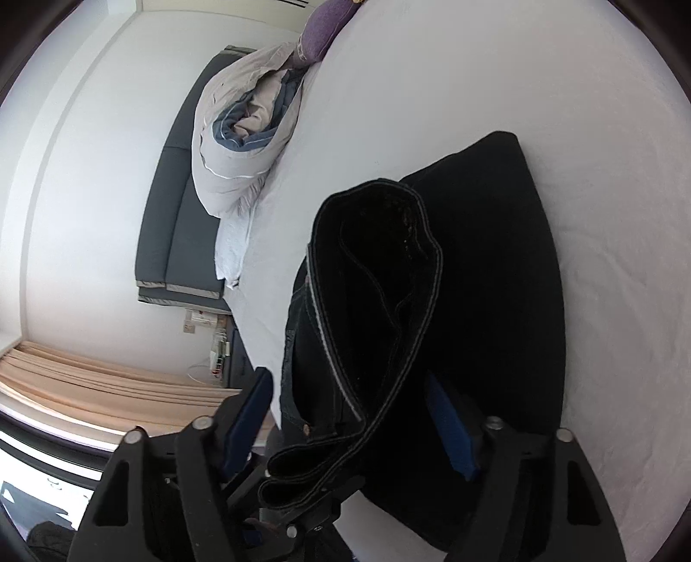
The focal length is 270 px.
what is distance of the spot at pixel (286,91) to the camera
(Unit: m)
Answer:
0.75 meters
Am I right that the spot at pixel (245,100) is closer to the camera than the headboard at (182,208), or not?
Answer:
Yes
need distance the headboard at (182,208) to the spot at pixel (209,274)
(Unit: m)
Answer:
0.52 meters
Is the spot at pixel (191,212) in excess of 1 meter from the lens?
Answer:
Yes
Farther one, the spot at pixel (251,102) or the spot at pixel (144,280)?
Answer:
The spot at pixel (144,280)
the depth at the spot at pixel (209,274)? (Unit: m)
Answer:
1.62 meters
